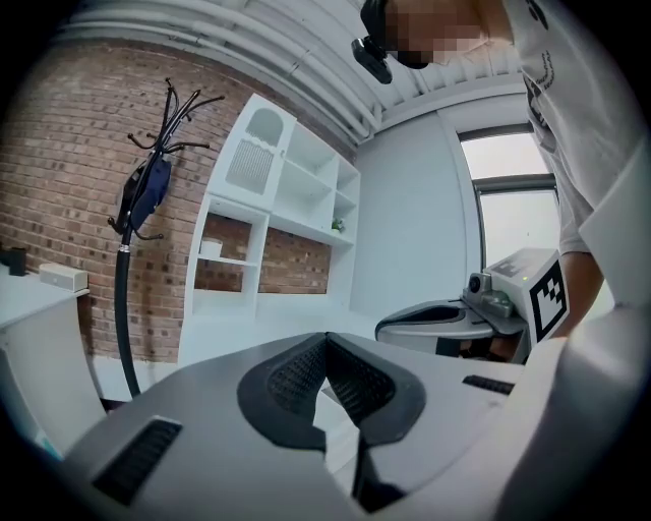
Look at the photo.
Question: farther from camera: the spot at pixel [208, 174] or the spot at pixel [210, 201]? Format: JSON
Answer: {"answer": "spot at pixel [208, 174]"}

Question: Let me check the distance from the spot at pixel [383, 185] to the spot at pixel [210, 201]. Measure in cm. Format: JSON
Answer: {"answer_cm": 151.3}

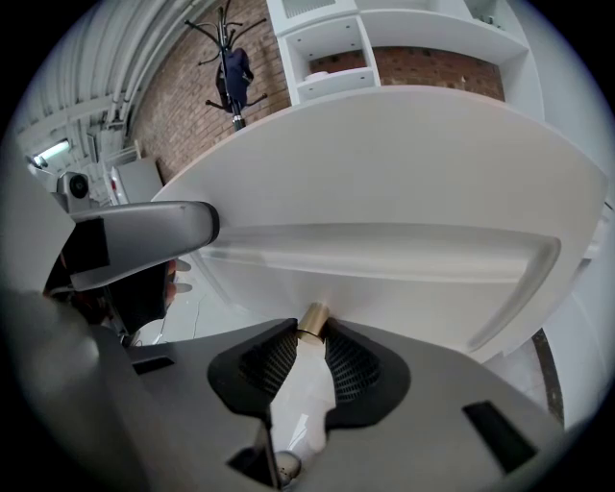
Question: Let me check the distance from the spot at pixel [248, 123] to the spot at pixel [230, 121]. Measure in cm. Format: JSON
Answer: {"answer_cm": 18.2}

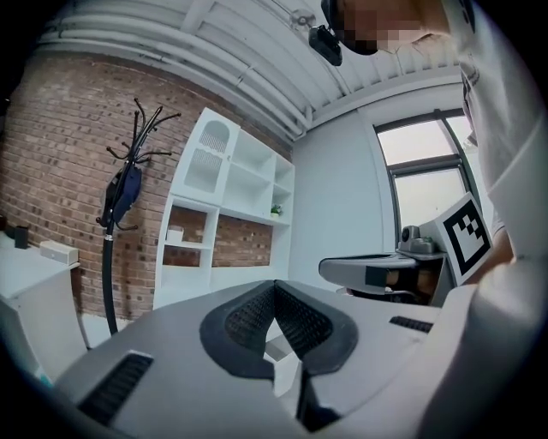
Question: Let me check the distance from the spot at pixel [183, 111] to the spot at pixel [288, 105]. Measure in cm. Format: JSON
Answer: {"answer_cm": 108.8}

